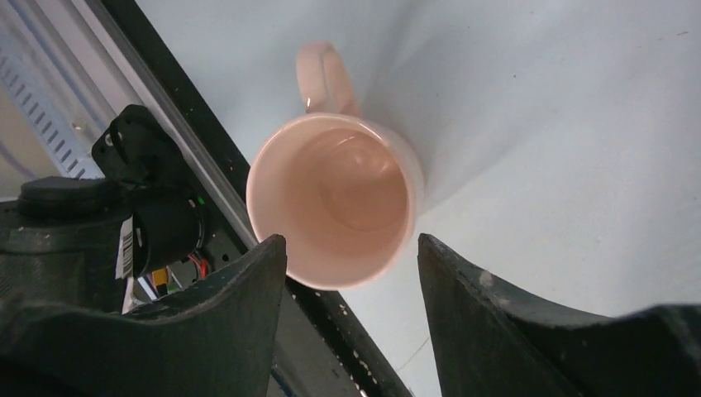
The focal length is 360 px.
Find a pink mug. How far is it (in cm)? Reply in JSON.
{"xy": [334, 190], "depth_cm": 26.6}
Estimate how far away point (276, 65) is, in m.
0.264
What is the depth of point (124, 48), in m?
0.300
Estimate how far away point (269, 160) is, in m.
0.183
